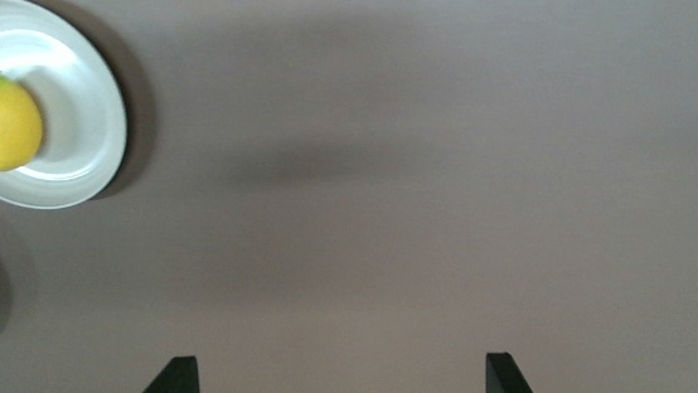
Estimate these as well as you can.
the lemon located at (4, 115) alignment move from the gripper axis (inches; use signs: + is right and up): -12.2, 3.5
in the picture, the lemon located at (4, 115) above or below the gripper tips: above
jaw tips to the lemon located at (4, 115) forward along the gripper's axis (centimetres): 27.0
